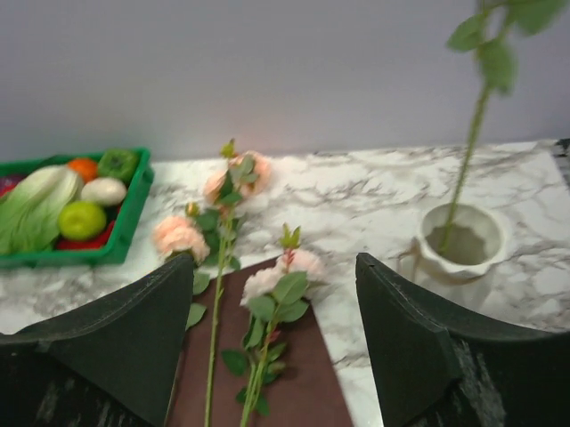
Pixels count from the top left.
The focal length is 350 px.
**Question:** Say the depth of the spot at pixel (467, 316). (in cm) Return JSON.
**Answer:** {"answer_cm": 7.9}

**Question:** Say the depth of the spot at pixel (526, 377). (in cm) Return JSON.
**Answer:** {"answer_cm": 4.7}

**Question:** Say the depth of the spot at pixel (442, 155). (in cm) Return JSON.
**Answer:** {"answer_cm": 63.7}

